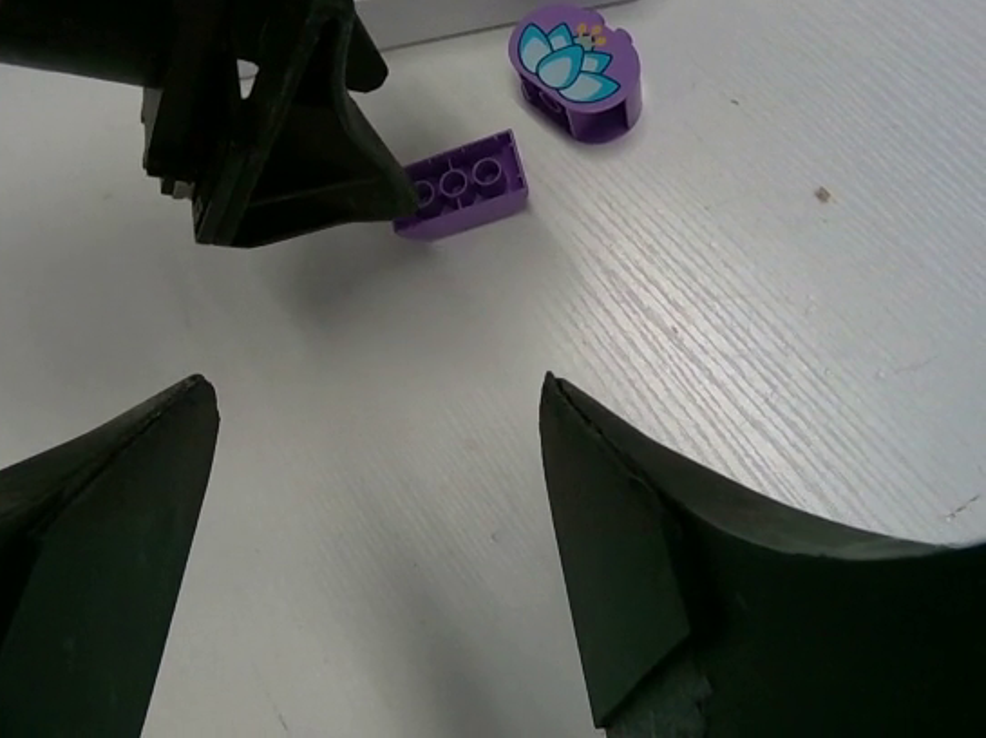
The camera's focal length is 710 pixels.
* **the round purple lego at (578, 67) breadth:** 5 centimeters.
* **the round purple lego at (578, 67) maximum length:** 7 centimeters.
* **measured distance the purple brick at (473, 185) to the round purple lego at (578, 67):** 7 centimeters.
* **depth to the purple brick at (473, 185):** 33 centimeters.
